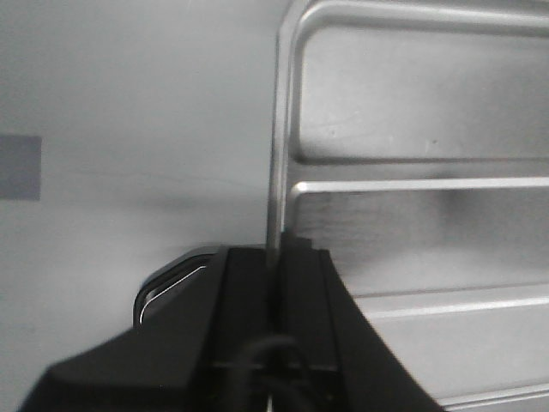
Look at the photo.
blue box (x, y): Not in frame.
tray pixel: [412, 112]
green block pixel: Not in this picture.
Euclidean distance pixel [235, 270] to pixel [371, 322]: 7.2 centimetres.
